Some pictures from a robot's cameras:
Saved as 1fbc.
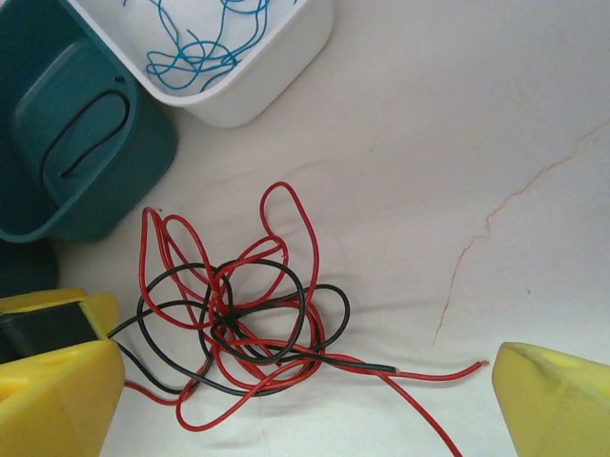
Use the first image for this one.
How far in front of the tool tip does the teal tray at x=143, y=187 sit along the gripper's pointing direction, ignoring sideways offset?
8.9 inches
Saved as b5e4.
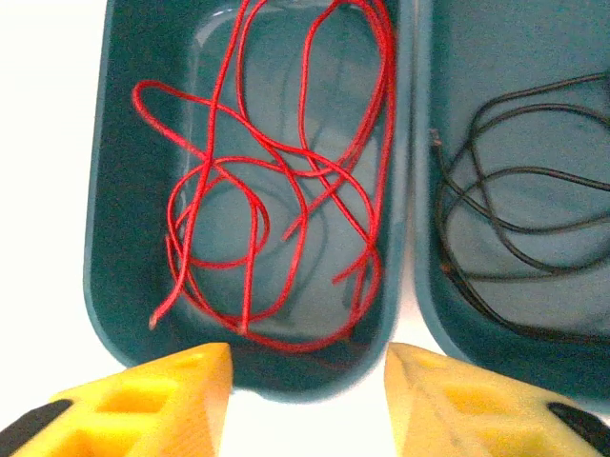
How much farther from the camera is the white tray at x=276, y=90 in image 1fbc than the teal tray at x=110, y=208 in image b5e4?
3.4 inches
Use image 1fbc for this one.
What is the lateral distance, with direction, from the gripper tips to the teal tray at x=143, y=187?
left by 5.4 inches
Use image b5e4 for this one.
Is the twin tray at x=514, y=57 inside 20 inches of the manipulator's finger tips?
yes
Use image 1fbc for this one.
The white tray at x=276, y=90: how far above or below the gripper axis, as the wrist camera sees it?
up by 1.5 inches
